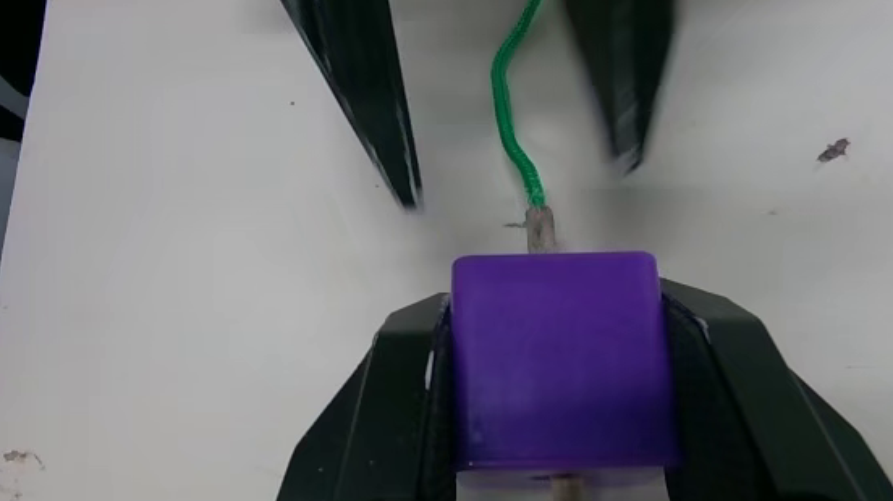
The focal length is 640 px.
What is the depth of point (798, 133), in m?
0.125
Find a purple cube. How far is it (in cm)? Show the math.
Position in the image: (565, 357)
Endpoints: (559, 253), (569, 473)
Size in pixels = sqrt((569 - 559)^2 + (473 - 253)^2) = 220 px
Actual size: about 2.8 cm
Distance from the camera = focal length * actual size / size in pixels = 640 * 2.8 / 220 = 8.1 cm
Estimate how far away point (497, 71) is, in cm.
13.4
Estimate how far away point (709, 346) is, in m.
0.072
